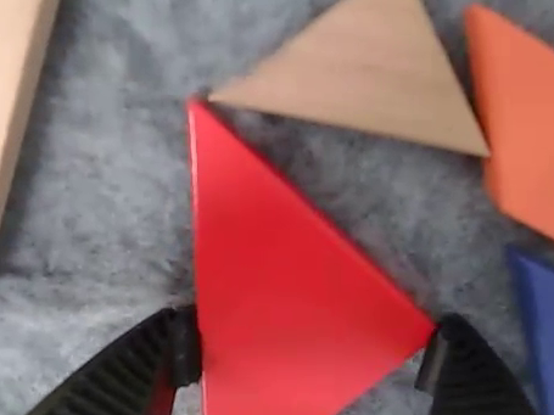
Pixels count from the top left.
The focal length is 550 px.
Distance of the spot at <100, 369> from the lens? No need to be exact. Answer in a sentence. The image puts the spot at <100, 369> at a depth of 94 mm.
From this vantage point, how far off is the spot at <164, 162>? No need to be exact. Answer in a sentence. In camera coordinates, the spot at <164, 162> has a depth of 101 mm.
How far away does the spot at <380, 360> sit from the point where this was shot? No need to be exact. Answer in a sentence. Looking through the camera, the spot at <380, 360> is about 112 mm away.
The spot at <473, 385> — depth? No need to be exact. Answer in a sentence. The distance from the camera to the spot at <473, 385> is 96 mm.
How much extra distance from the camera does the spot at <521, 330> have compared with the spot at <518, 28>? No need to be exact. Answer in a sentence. Along the optical axis, the spot at <521, 330> is offset behind the spot at <518, 28> by 31 mm.
